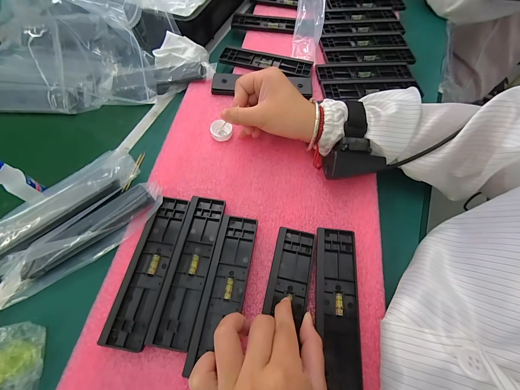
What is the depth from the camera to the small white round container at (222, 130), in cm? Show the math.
Opposite edges: (209, 130), (232, 130)
Actual size across the view ≈ 3.2 cm
Size in pixels = 232 - 209 = 23 px
Focal length ≈ 250 px
Distance from the camera = focal length × actual size / size in pixels = 250 × 3.2 / 23 = 34.8 cm
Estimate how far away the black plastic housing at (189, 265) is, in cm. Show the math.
Opposite edges: (206, 198), (164, 348)
Actual size across the view ≈ 17.1 cm
Size in pixels = √((206 - 164)² + (348 - 198)²) = 156 px
Distance from the camera = focal length × actual size / size in pixels = 250 × 17.1 / 156 = 27.4 cm
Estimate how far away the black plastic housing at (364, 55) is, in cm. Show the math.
Opposite edges: (324, 54), (414, 55)
Actual size across the view ≈ 16.1 cm
Size in pixels = √((414 - 324)² + (55 - 54)²) = 90 px
Distance from the camera = focal length × actual size / size in pixels = 250 × 16.1 / 90 = 44.7 cm
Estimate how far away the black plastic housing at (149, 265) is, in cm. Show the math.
Opposite edges: (179, 198), (119, 348)
Actual size across the view ≈ 17.5 cm
Size in pixels = √((179 - 119)² + (348 - 198)²) = 162 px
Distance from the camera = focal length × actual size / size in pixels = 250 × 17.5 / 162 = 27.0 cm
